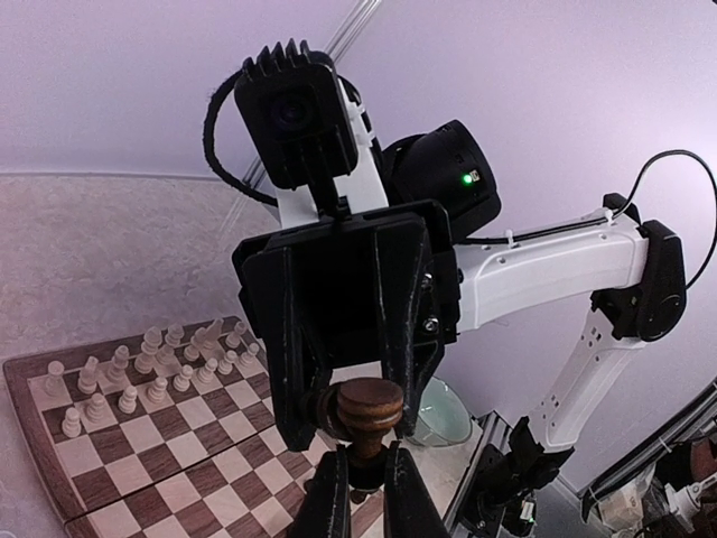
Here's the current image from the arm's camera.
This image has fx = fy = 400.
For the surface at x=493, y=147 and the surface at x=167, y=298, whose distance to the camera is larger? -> Of the surface at x=493, y=147 and the surface at x=167, y=298, the more remote from the camera is the surface at x=493, y=147.
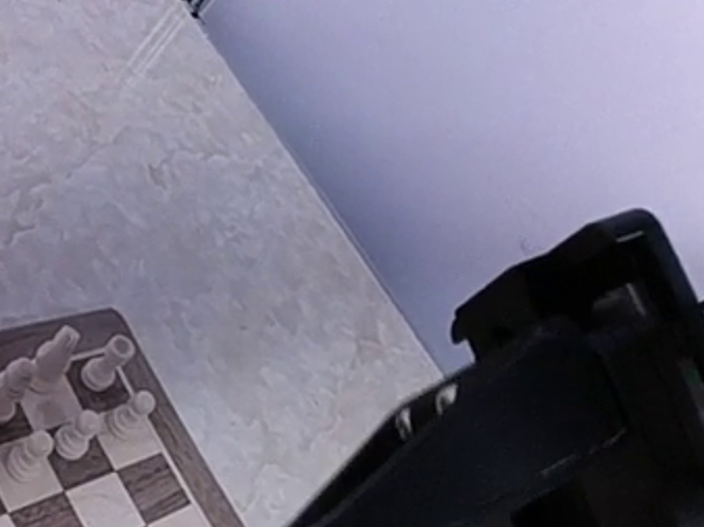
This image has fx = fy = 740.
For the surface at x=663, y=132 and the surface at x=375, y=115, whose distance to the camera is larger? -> Of the surface at x=663, y=132 and the surface at x=375, y=115, the more remote from the camera is the surface at x=375, y=115.
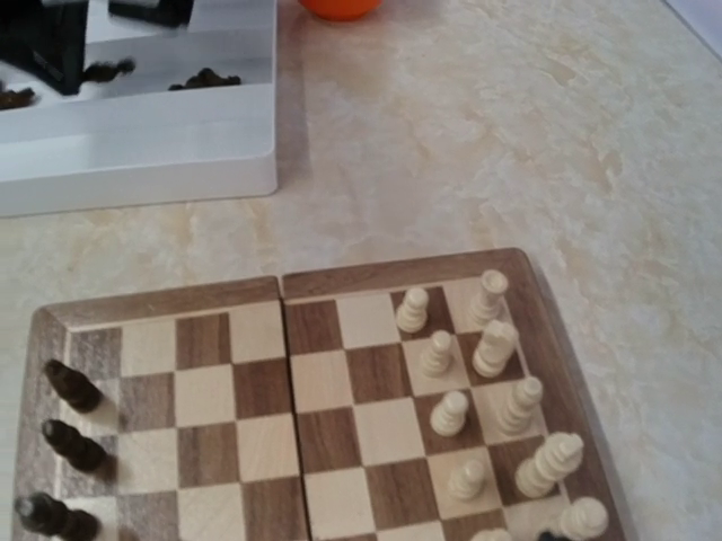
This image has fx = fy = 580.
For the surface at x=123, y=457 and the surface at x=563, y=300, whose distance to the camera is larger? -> Of the surface at x=123, y=457 and the surface at x=563, y=300, the more remote from the camera is the surface at x=563, y=300.
